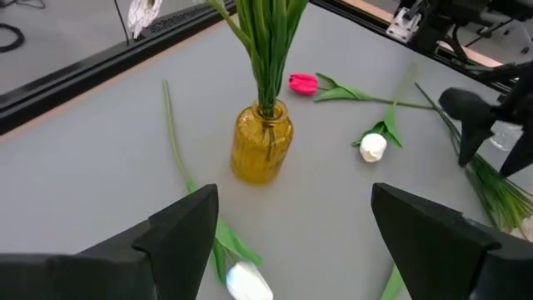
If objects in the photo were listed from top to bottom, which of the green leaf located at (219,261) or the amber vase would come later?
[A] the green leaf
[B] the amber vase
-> [A]
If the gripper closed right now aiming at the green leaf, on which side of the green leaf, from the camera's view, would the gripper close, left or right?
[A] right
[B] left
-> [A]
